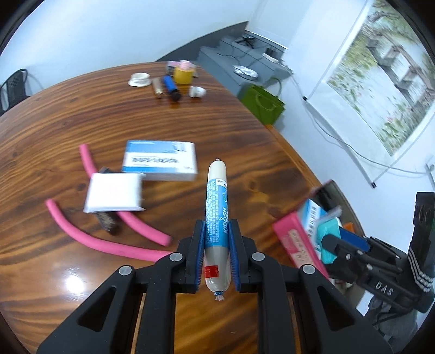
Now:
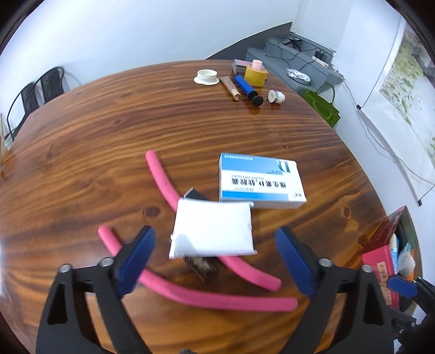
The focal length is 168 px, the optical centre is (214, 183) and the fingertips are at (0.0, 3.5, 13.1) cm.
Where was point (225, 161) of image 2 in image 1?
[130, 146]
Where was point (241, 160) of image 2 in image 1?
[144, 144]
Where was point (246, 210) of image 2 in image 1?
[135, 178]
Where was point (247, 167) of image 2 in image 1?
[147, 149]
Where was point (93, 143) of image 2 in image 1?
[46, 141]
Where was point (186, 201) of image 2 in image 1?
[97, 174]
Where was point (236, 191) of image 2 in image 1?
[134, 166]
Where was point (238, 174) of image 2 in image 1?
[138, 154]
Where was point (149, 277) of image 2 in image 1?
[75, 231]
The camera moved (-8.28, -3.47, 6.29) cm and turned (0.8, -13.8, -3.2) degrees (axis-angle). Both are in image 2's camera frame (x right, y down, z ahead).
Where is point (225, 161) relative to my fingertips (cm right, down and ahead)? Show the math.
Match in image 1: (130, 146)
Lens distortion: too large to triangulate
Depth by eye ≈ 20.8 cm
Right of the camera = (x − centre x) × depth ÷ focal length = (225 − 214) × 20.8 ÷ 168 = 1.4 cm
Down from the camera = (y − centre y) × depth ÷ focal length = (161 − 183) × 20.8 ÷ 168 = -2.7 cm
From the fingertips = (right, down, depth) − fingertips = (1.4, -2.7, 20.8) − (0.0, 3.5, 13.1) = (1.4, -6.2, 7.7) cm
Would the fingertips close on that exact spot? no
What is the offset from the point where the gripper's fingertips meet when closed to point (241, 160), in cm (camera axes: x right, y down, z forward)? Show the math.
Match in image 1: (144, 144)
Lens distortion: too large to triangulate
Depth by eye ≈ 21.1 cm
Right of the camera = (x − centre x) × depth ÷ focal length = (241 − 214) × 21.1 ÷ 168 = 3.4 cm
Down from the camera = (y − centre y) × depth ÷ focal length = (160 − 183) × 21.1 ÷ 168 = -2.9 cm
From the fingertips = (right, down, depth) − fingertips = (3.4, -2.9, 21.1) − (0.0, 3.5, 13.1) = (3.4, -6.4, 8.0) cm
Would the fingertips close on that exact spot? no
